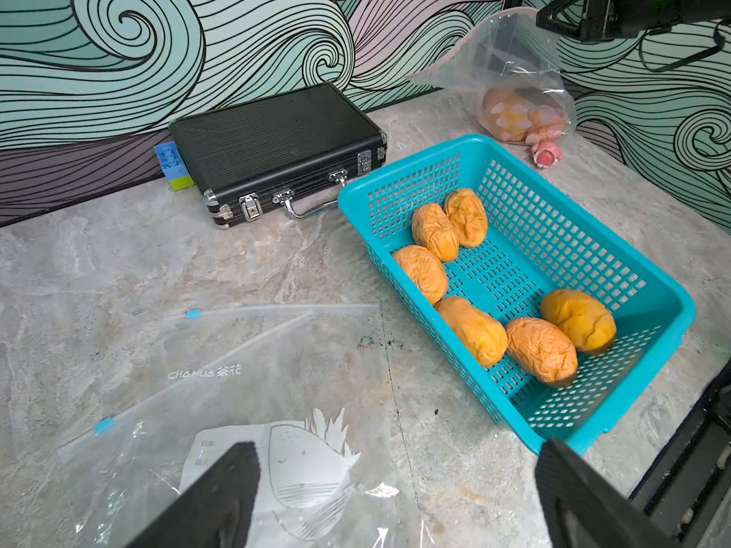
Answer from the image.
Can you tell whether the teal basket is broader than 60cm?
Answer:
no
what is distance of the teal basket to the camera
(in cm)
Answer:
45.3cm.
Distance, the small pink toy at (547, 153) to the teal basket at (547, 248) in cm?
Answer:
My estimate is 25.6cm.
